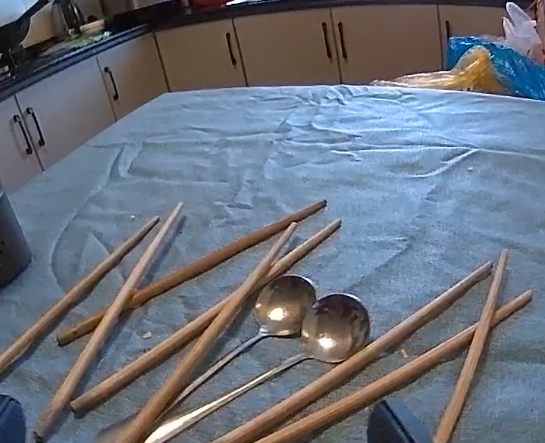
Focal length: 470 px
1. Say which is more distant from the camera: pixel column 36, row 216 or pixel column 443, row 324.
pixel column 36, row 216
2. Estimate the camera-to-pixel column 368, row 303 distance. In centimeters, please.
28.1
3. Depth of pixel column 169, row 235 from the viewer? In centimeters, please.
37.6
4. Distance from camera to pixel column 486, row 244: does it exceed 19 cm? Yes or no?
yes
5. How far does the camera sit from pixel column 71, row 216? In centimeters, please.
43.8
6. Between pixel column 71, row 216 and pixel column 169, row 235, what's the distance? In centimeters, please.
13.3
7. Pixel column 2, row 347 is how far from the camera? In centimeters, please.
27.6
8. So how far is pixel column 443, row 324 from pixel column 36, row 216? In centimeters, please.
41.0
